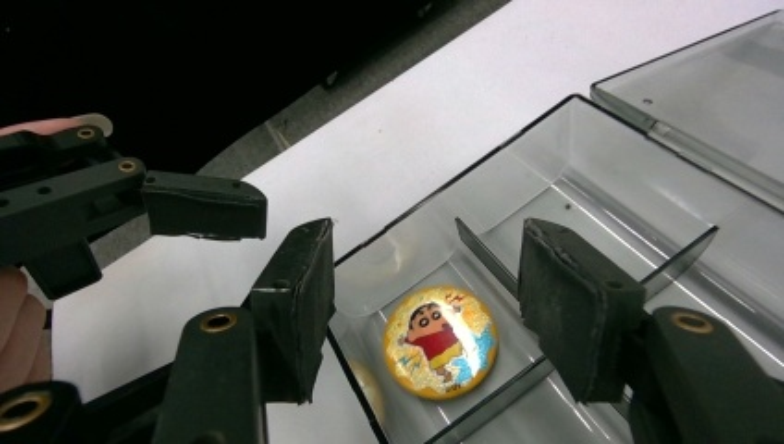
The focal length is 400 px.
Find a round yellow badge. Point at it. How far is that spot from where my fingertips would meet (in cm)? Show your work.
Where the fingertips would meet: at (423, 245), depth ≈ 11.2 cm
Round yellow badge: at (439, 335), depth ≈ 15.1 cm
Ahead = object depth - fingertip depth = 15.1 - 11.2 = 3.9 cm
Right of the fingertips ≈ 0.9 cm
Down from the fingertips ≈ 3.6 cm
Distance = √(ahead² + right² + down²) = √(3.9² + 0.9² + 3.6²) = 5.4 cm
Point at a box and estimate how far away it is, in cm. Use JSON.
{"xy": [594, 171], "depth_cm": 16.6}
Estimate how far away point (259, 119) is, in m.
1.248
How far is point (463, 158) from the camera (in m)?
0.205
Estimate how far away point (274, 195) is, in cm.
23.7
